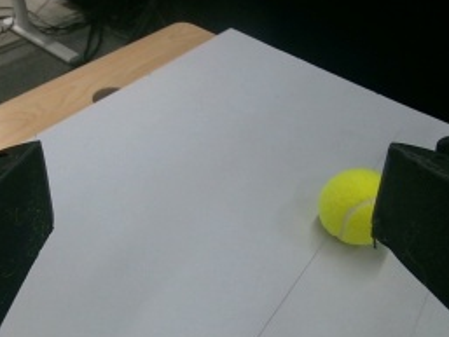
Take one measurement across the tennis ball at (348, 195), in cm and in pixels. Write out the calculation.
Actual size ≈ 6.1 cm
Edges: (343, 241), (351, 170)
Apparent size = √((351 − 343)² + (241 − 170)²) = 71 px
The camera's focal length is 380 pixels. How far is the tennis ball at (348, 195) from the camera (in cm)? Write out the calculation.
Depth = focal length × actual size ÷ apparent size = 380 × 6.1 ÷ 71 = 32.6 cm
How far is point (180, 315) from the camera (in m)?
0.286
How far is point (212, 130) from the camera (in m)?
0.441
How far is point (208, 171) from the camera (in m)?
0.393
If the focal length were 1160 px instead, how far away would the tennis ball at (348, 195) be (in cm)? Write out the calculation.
Depth = focal length × actual size ÷ apparent size = 1160 × 6.1 ÷ 71 = 99.7 cm
